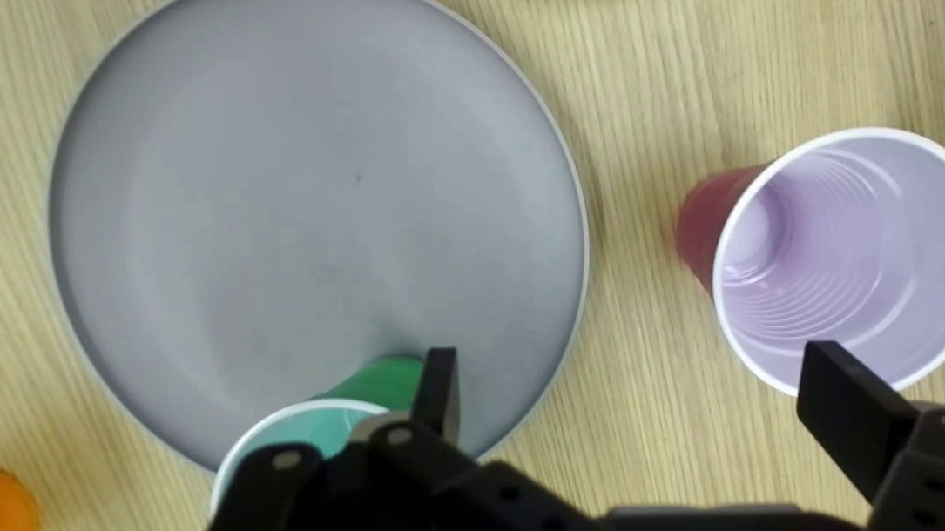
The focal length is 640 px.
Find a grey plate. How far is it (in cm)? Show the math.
Location: (316, 212)
Opposite edges: (51, 238), (584, 211)
Span in the image = sqrt((584 - 51)**2 + (238 - 211)**2) = 534 px
True span ~ 26.8 cm
Distance = focal length * true span / span in the image = 640 * 26.8 / 534 = 32.1 cm
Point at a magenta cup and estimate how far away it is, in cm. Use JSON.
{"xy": [835, 238], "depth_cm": 27.8}
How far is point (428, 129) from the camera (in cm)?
30.9
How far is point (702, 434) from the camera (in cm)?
34.8
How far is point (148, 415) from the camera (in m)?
0.335
